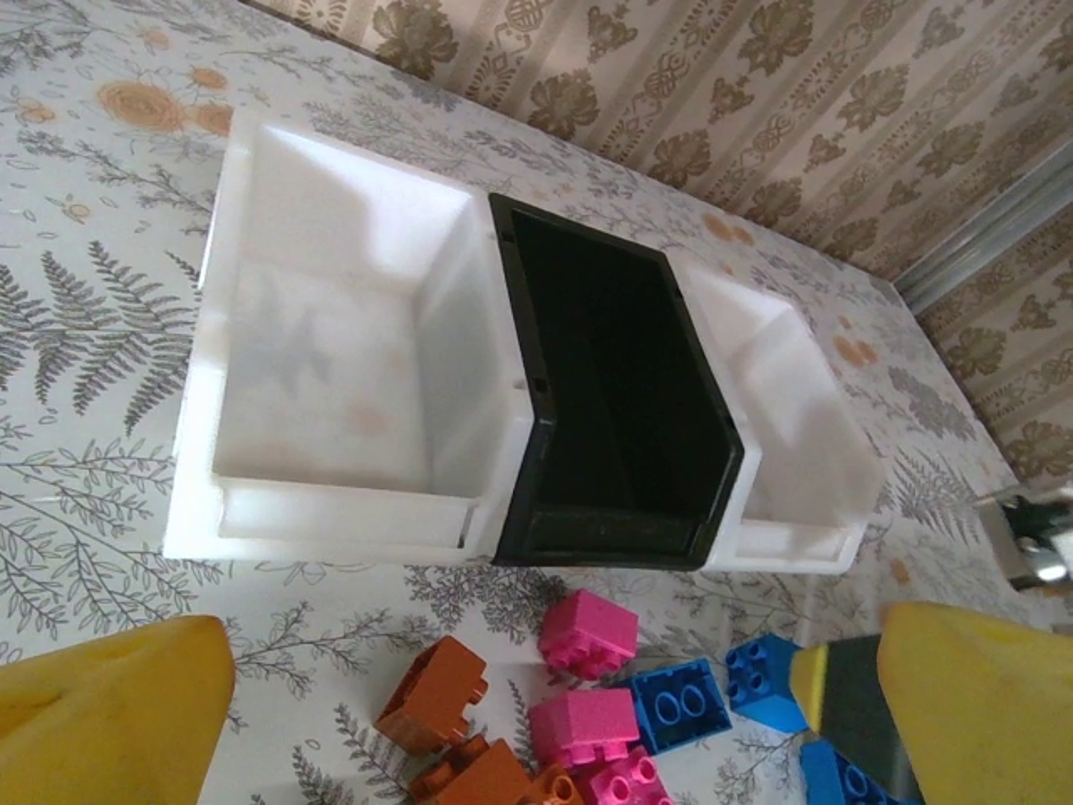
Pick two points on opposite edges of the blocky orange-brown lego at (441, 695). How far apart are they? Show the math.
True size ≈ 4.1 cm
Edge pixels: (407, 750), (469, 650)
Size in the image = √((469 - 407)² + (750 - 650)²) = 118 px
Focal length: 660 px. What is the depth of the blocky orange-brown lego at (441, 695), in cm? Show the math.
Distance = focal length · true size / size in the image = 660 · 4.1 / 118 = 22.9 cm
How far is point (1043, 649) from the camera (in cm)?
7.4
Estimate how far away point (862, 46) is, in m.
0.59
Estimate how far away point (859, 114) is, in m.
0.65
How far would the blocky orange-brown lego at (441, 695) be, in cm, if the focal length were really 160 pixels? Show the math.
Distance = focal length · true size / size in the image = 160 · 4.1 / 118 = 5.6 cm
